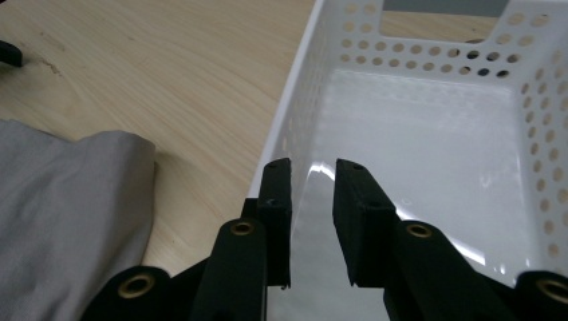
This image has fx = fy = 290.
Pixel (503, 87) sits 9.3 inches from the camera.
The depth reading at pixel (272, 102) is 10.3 inches.
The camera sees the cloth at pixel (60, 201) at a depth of 7.5 inches.
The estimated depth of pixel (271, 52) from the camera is 11.6 inches.
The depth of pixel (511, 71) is 8.9 inches.
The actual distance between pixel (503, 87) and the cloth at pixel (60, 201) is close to 13.5 inches.
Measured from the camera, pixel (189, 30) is 12.8 inches away.
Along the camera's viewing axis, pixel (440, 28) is 11.3 inches out.
